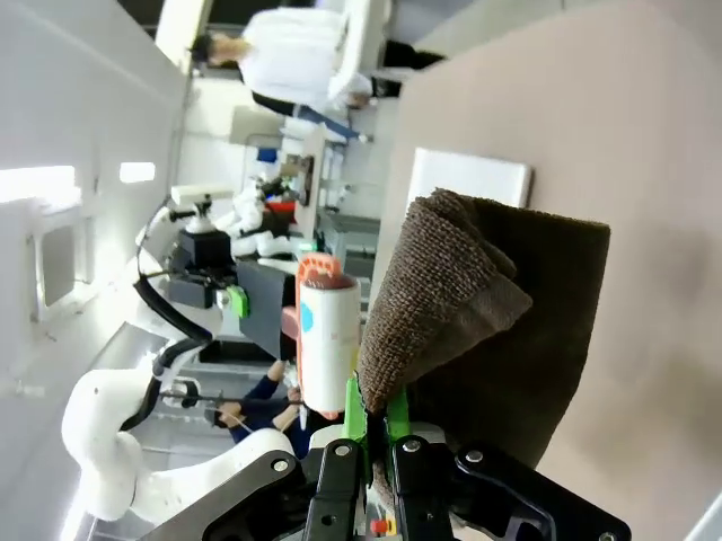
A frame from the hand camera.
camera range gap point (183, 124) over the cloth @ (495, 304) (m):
5.19
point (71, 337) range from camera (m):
2.60
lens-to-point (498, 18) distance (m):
1.71
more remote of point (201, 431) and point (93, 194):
point (201, 431)
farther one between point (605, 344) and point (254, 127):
point (254, 127)
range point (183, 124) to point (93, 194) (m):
2.92
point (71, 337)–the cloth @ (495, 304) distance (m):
3.39
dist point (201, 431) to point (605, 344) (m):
4.64
